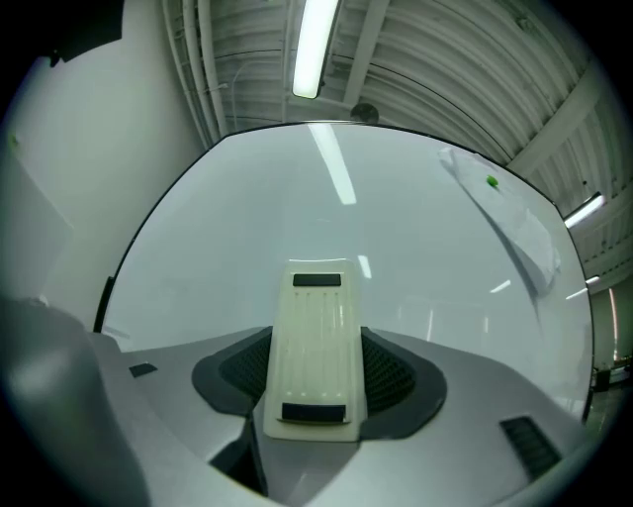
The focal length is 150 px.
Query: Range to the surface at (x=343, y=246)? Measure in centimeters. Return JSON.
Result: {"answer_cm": 15.1}
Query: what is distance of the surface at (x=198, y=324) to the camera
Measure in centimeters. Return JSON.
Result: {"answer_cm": 12.9}
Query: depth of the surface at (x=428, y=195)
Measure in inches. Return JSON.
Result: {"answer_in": 6.8}
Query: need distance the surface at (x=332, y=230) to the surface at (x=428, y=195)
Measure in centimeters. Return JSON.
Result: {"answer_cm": 14.8}
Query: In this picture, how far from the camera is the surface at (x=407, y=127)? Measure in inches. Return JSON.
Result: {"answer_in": 39.5}
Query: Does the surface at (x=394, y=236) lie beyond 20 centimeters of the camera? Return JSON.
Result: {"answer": false}
